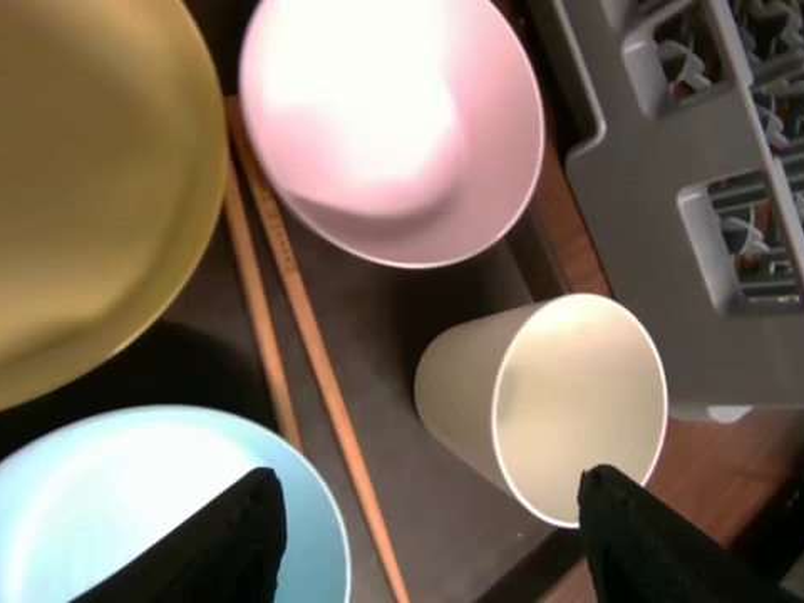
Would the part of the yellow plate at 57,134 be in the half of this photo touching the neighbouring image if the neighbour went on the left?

yes

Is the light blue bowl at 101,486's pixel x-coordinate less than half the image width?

yes

